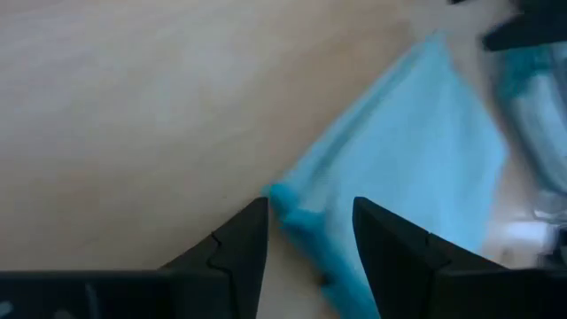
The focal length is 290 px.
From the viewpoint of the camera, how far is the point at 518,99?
0.283 m

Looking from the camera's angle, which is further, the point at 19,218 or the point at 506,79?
the point at 506,79

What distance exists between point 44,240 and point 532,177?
1.369ft

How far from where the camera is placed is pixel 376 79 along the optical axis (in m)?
0.161

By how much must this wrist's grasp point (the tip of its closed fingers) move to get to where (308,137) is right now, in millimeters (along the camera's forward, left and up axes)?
(17, 0, 30)

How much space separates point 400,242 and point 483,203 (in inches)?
7.90

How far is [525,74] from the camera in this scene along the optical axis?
27.6cm

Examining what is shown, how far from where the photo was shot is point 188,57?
0.321 feet

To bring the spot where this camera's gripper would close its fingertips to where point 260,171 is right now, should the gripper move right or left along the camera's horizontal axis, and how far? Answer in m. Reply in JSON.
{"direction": "left", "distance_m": 0.020}

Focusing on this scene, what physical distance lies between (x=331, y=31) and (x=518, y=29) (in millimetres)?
114

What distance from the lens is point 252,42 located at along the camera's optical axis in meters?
0.114

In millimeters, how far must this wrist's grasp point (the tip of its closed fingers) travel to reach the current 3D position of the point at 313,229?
12

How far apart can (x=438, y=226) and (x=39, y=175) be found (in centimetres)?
19.9

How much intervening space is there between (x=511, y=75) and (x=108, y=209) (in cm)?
35.5

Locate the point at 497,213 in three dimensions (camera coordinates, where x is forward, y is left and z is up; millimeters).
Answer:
(247, -184, -45)

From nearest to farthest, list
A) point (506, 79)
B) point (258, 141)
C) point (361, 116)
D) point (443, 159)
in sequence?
point (258, 141) < point (361, 116) < point (443, 159) < point (506, 79)

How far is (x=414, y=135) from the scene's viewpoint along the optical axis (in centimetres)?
17.8

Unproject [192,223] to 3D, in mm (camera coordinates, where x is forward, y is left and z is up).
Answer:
(93, 30, -20)

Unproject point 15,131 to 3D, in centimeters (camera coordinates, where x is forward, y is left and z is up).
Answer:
(7.0, 6.7, 0.7)

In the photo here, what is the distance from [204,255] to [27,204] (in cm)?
4.7

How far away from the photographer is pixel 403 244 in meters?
0.070

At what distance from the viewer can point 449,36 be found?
0.226m

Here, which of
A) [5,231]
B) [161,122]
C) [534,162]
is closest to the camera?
[5,231]

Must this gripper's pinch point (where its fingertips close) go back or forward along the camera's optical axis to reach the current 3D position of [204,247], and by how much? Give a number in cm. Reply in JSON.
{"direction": "back", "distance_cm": 4.2}

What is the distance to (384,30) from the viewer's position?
0.171m

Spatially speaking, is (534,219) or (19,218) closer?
(19,218)

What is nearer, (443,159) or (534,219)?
(443,159)
